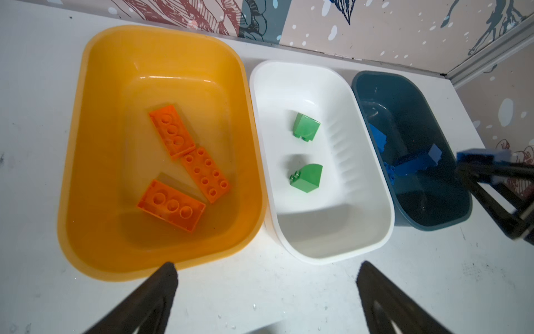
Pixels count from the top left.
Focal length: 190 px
When the yellow-orange container @ (147, 68) is dragged toward the photo's centre, which side of it leads, left or right? Answer in JSON. Answer: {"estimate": "right"}
To bring the green lego @ (304, 180) and the gripper together by moving only the green lego @ (304, 180), which way should it go in the camera view: left or right? Answer in JSON. Answer: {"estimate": "left"}
